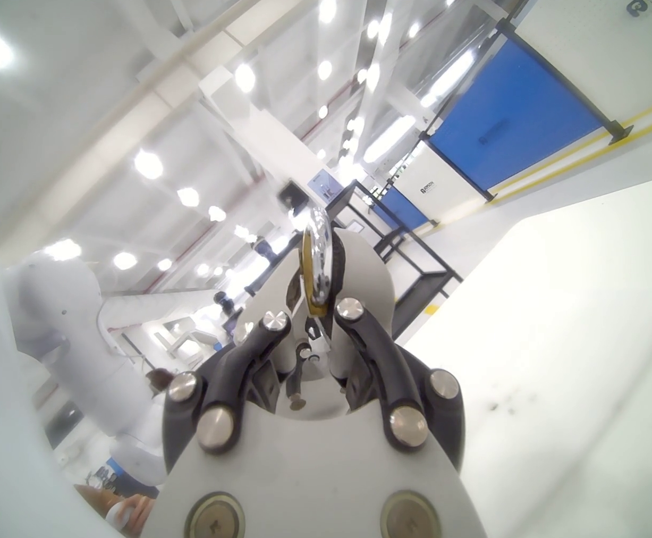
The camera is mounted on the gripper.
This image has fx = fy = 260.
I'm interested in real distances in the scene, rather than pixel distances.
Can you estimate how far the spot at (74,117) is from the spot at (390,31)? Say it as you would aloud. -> twelve feet
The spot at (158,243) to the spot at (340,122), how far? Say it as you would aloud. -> twelve feet
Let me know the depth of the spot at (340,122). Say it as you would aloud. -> fourteen feet
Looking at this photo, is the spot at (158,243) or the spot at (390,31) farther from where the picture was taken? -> the spot at (158,243)
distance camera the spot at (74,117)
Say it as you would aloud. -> six feet
